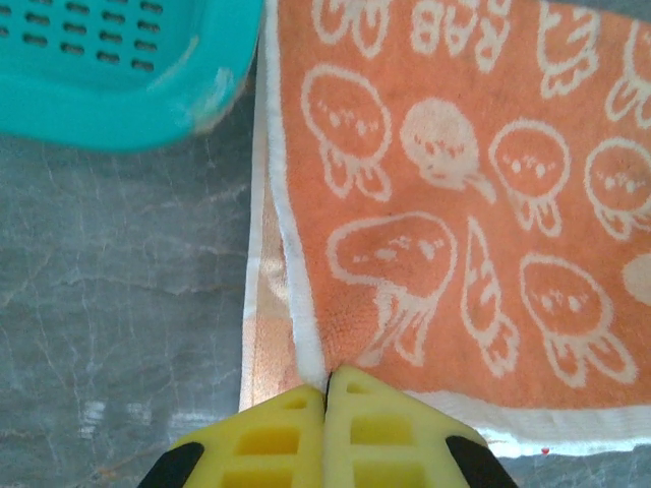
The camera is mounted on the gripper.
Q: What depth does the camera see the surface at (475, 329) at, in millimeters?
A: 167 millimeters
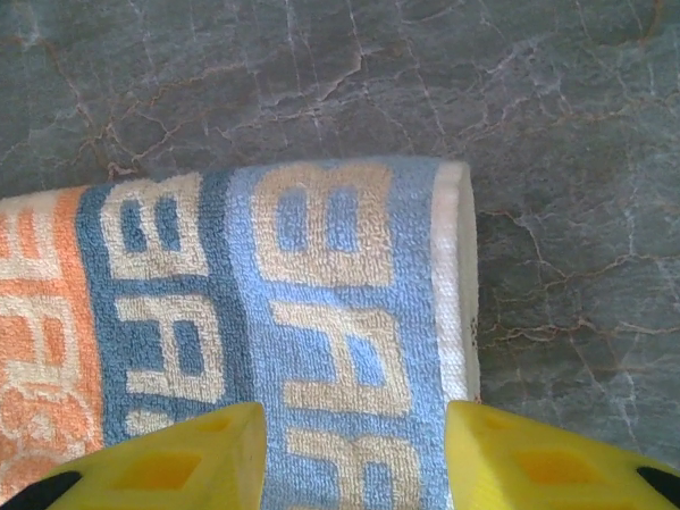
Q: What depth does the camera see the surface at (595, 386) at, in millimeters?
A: 122 millimeters
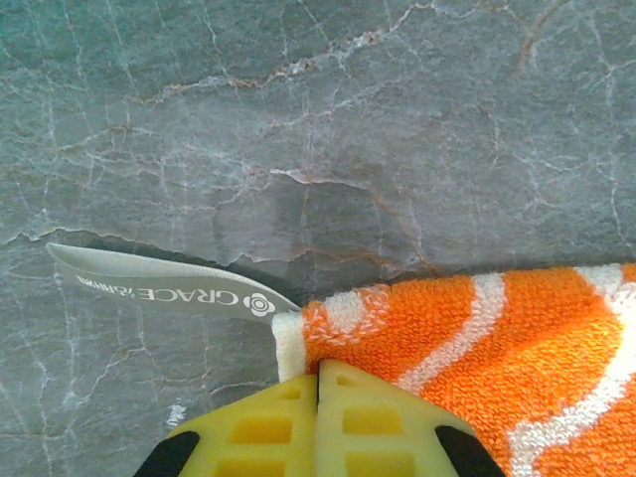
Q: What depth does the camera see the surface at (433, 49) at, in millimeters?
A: 91 millimeters
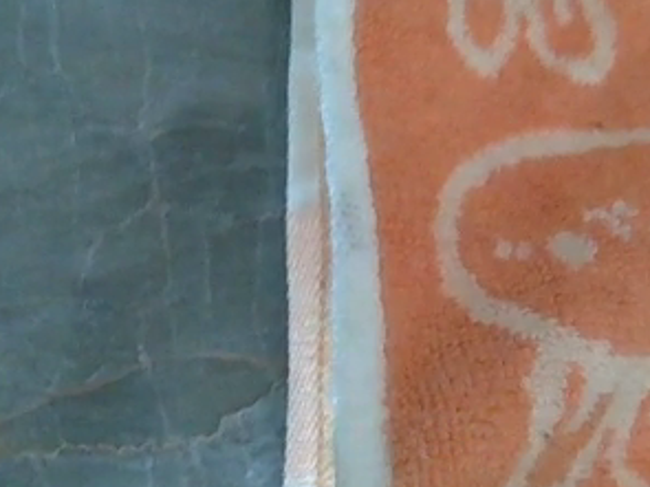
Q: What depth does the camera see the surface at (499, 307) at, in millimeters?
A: 154 millimeters
